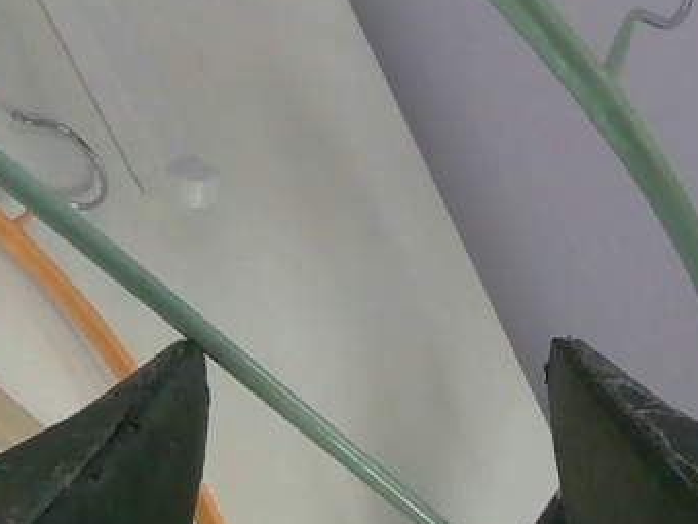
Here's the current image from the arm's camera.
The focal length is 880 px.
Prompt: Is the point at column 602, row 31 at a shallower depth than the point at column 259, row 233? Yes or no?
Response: No

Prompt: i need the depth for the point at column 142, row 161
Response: 0.447 m

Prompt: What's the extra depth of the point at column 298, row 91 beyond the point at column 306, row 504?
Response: 0.157 m

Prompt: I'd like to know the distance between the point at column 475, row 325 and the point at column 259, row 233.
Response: 0.241 m

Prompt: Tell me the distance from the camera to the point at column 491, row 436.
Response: 0.642 m

